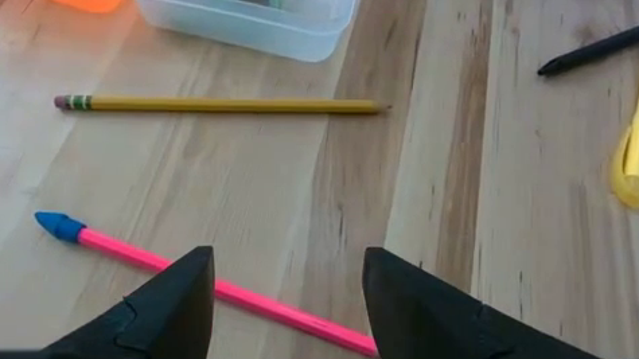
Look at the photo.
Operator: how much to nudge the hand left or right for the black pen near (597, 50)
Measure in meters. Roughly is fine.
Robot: 0.20 m right to line up with the black pen near (597, 50).
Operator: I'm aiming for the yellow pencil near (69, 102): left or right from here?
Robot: From what I can see, left.
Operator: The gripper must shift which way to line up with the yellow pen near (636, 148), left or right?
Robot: The answer is right.
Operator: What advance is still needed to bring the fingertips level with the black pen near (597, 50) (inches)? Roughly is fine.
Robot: Still 7 in.
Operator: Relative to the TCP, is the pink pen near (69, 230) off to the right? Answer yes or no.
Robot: no
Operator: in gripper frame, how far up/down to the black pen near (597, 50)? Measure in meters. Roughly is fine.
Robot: For the arm to point straight at the black pen near (597, 50), its up/down shift in the end effector's frame is 0.05 m up.
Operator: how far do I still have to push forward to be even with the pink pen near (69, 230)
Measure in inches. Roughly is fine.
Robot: Looks like 4 in.
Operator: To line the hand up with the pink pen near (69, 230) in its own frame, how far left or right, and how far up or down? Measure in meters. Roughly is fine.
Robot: The alignment correction needed for the pink pen near (69, 230) in the gripper's own frame is 0.10 m left and 0.03 m down.
